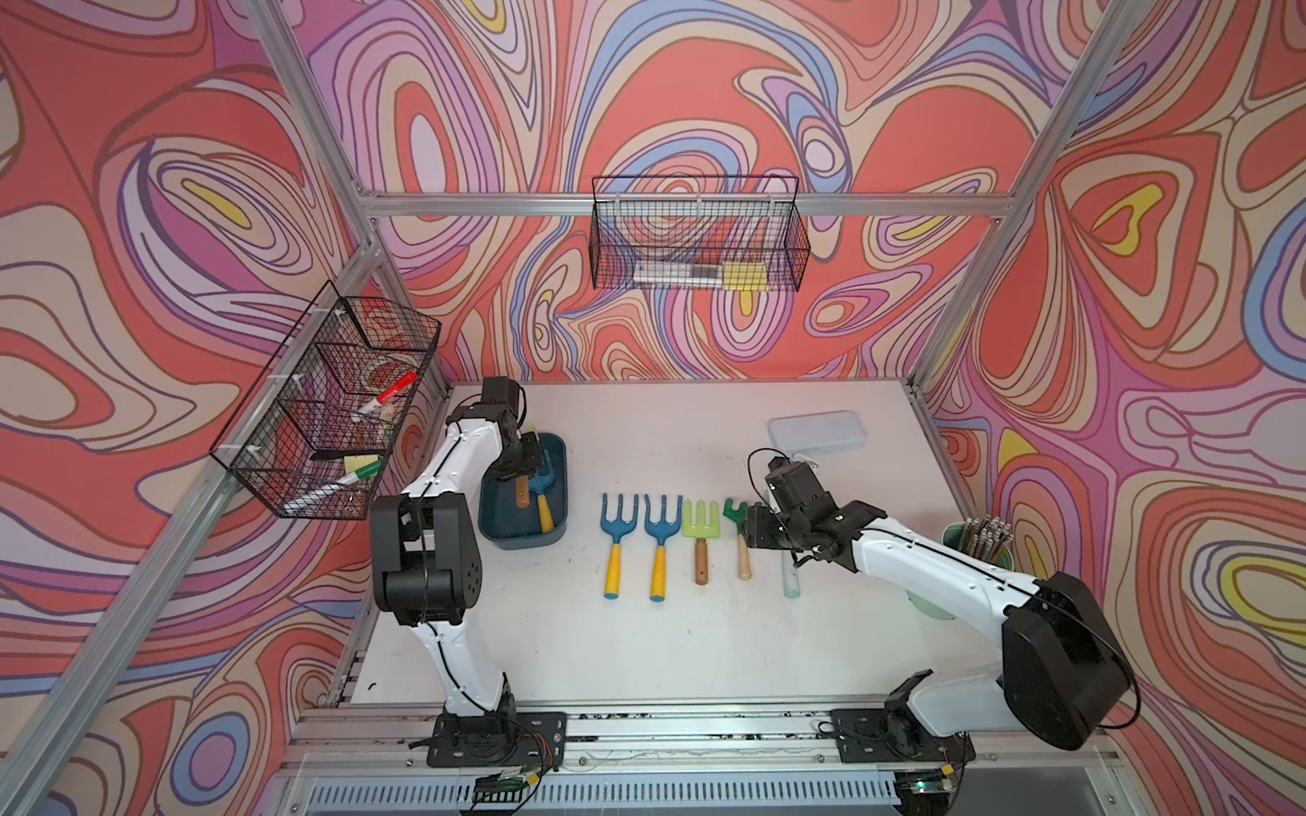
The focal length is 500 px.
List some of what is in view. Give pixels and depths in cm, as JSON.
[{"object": "blue fork yellow handle", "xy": [661, 529], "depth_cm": 98.2}, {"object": "translucent plastic lidded box", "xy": [812, 431], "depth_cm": 110.6}]
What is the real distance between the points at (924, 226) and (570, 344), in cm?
78.3
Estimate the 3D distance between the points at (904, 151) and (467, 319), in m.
0.922
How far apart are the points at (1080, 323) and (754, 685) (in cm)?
77.6
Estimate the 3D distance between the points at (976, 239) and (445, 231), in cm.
104.2
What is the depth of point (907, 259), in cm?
102.4
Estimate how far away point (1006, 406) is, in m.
0.958
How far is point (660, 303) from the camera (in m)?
1.108
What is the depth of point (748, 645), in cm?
84.1
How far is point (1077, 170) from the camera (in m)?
0.803
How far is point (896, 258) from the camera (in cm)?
102.4
